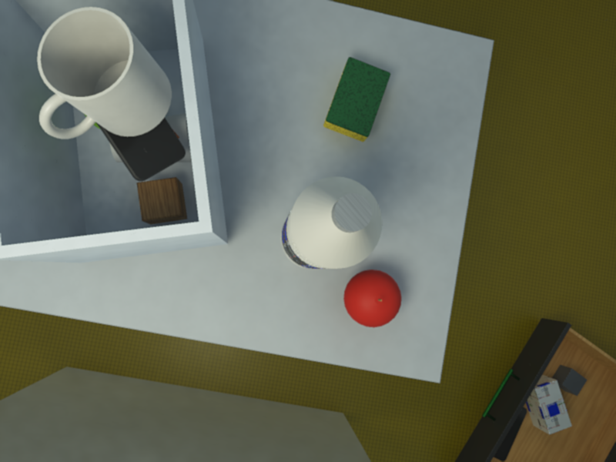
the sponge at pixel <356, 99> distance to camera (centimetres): 67
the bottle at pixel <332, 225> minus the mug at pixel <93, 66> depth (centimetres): -10
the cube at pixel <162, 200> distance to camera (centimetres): 61
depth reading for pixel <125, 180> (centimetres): 65
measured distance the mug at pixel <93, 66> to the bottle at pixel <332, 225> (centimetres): 31
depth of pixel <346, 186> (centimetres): 42
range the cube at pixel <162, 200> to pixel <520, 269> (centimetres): 112
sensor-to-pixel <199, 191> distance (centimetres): 45
